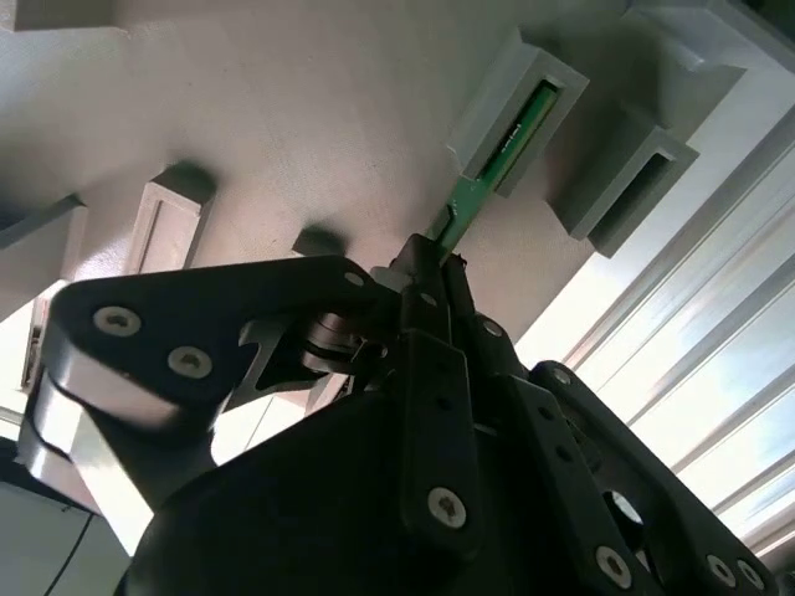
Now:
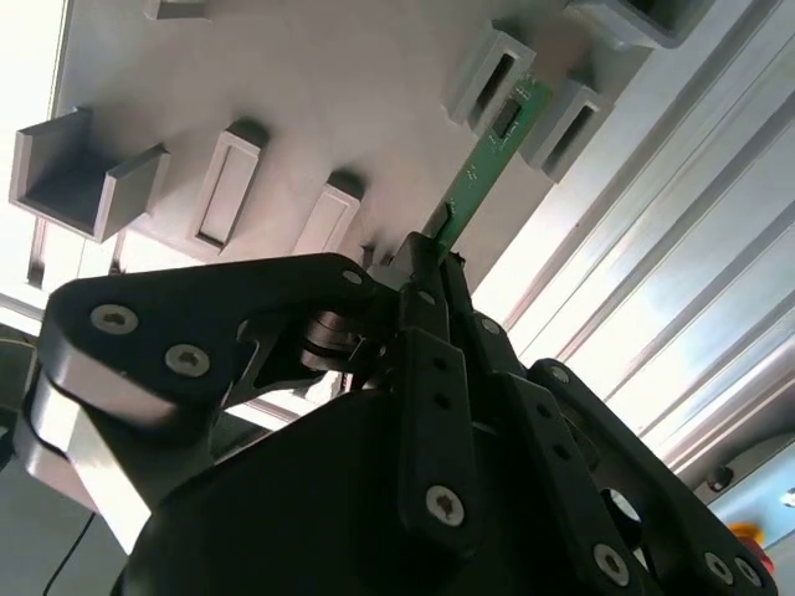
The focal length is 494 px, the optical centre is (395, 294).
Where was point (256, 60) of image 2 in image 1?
[193, 85]
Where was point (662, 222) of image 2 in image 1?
[736, 293]
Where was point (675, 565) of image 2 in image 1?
on the gripper
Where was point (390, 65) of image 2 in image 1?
[378, 92]
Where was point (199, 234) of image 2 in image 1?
hidden
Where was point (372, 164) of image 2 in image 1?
[354, 220]
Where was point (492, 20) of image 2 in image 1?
[521, 29]
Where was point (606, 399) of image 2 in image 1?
hidden
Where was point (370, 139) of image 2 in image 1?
[352, 190]
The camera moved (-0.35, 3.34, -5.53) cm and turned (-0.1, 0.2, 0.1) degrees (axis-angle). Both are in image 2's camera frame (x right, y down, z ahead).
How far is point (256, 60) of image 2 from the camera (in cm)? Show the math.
Match in image 1: (193, 85)
Lens distortion: small
Corrected for the turn = (193, 85) rotated by (0.1, -0.2, -0.1) degrees = (190, 84)
Disparity in x = 190 - 256 = -66 px
Pixels from centre = 190 - 395 = -205 px
Depth = (focal length · move right - pixels from centre · move ahead) / disparity = (494 · (-0.35) - (-205) · (-5.53)) / (-66) = (-172.9 - 1133.65) / (-66) = -1306.55 / (-66) = 19.8 cm
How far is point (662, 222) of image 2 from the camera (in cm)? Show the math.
Match in image 1: (736, 293)
Lens distortion: small
Corrected for the turn = (736, 293) rotated by (0.1, -0.2, -0.1) degrees = (733, 292)
Disparity in x = 733 - 662 = 71 px
Pixels from centre = 733 - 395 = 338 px
Depth = (focal length · move right - pixels from centre · move ahead) / disparity = (494 · (-0.35) - 338 · (-5.53)) / 71 = (-172.9 - (-1869.14)) / 71 = 1696.24 / 71 = 23.9 cm
